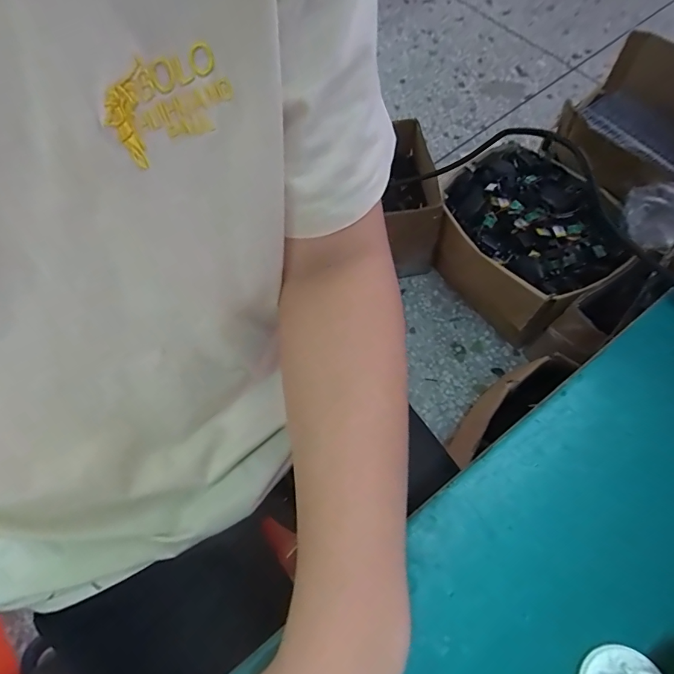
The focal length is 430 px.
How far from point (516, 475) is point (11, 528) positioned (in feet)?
1.063

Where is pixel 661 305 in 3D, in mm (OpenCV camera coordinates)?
(207, -20, 276)

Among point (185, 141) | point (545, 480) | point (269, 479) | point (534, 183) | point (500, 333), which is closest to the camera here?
point (185, 141)

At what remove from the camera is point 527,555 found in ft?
0.737

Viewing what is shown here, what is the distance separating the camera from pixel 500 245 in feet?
3.050

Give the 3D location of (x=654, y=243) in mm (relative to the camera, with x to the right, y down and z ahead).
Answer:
(629, -186, 857)

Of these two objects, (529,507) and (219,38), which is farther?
(529,507)

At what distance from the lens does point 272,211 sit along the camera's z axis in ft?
0.714

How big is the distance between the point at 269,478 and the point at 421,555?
150 mm

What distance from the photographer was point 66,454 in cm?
24.1

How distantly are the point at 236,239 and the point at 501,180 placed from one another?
895 mm

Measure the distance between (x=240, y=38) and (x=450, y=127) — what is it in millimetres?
1448

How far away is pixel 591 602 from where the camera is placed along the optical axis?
215 millimetres

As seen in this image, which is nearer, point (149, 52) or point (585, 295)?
point (149, 52)

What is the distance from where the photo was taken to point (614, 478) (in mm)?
242

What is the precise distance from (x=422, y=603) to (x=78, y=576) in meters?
0.258

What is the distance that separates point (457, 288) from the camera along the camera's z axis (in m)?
1.133

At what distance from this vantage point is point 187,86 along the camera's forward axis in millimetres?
165

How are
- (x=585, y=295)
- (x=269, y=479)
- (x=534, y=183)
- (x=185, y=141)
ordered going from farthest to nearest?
1. (x=534, y=183)
2. (x=585, y=295)
3. (x=269, y=479)
4. (x=185, y=141)

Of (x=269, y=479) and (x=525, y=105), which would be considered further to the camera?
(x=525, y=105)

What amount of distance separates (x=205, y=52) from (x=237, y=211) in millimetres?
66

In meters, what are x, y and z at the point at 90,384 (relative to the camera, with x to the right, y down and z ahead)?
(-0.134, 0.026, 0.235)

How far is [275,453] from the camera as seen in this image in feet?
1.133
